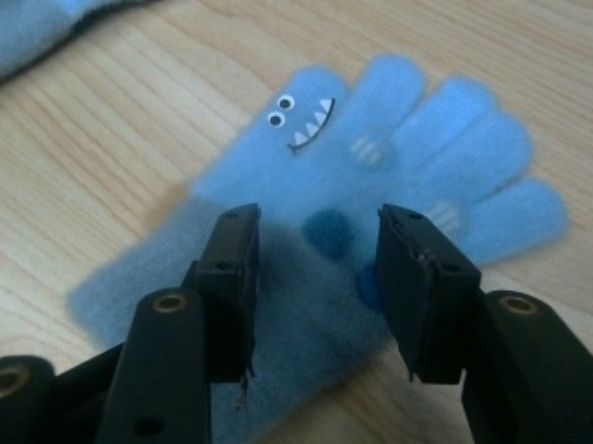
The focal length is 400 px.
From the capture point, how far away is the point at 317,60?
14.3 cm

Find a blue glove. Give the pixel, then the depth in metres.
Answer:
[323, 250], 0.098 metres

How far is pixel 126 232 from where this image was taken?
11.9 centimetres

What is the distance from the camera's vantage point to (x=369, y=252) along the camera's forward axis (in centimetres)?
9.9

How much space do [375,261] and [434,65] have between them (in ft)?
0.277

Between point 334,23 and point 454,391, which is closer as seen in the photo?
point 454,391

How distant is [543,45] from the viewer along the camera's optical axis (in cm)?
14.7

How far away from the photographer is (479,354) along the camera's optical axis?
66mm

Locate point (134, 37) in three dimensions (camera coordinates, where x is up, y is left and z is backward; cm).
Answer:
(6.9, 6.0, -14.6)

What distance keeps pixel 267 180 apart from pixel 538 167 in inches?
3.39

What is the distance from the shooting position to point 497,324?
0.210 feet

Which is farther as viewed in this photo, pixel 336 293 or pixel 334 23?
pixel 334 23

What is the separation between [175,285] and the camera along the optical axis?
107mm

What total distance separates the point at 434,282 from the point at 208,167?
0.268ft

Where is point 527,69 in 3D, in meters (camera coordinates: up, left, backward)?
(0.053, -0.080, -0.143)

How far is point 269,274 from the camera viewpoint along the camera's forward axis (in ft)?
0.319

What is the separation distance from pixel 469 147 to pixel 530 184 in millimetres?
21
